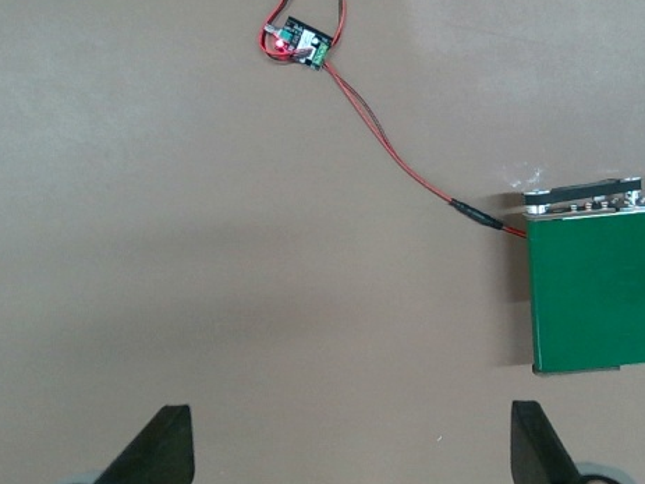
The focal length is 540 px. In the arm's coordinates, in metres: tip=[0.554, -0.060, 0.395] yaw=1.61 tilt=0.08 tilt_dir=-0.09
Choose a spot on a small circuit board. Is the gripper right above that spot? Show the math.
Small circuit board: at (302, 38)
Spot straight below the gripper: (383, 206)
Offset right in the picture ≈ -0.074 m
Offset up in the picture ≈ 0.168 m
Picture right, in the arm's axes = (cos(yaw), sin(yaw)) = (cos(1.61), sin(1.61)) = (-0.039, 0.999)
Picture up, in the arm's axes = (-sin(yaw), cos(yaw)) = (-0.999, -0.039)
Move = offset right × picture right + offset up × picture up = -0.074 × (-0.039, 0.999) + 0.168 × (-0.999, -0.039) = (-0.165, -0.080) m
Target = tip + move = (0.554, -0.060) + (-0.165, -0.080) = (0.389, -0.140) m
Distance to move = √((-0.165)² + (-0.080)²) = 0.183 m
Lined up (within 0.02 m)? 0.183 ≥ 0.02, so no
